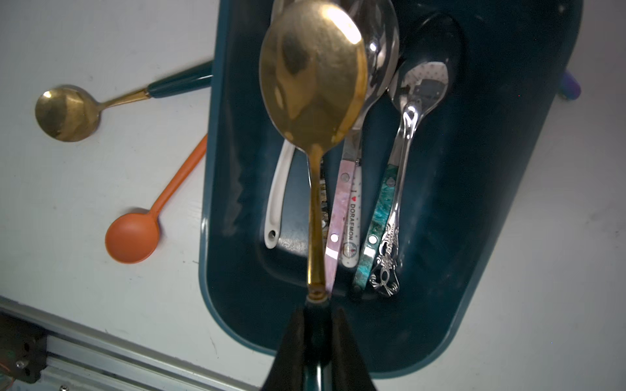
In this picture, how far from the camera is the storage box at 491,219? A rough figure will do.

That's 12 cm.

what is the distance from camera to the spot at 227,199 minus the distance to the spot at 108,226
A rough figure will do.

Looks like -6 cm.

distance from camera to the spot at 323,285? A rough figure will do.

The camera is 8 cm from the spot at 323,285.

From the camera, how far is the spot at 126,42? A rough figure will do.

17 cm.

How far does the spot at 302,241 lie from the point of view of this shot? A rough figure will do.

Looks like 20 cm.

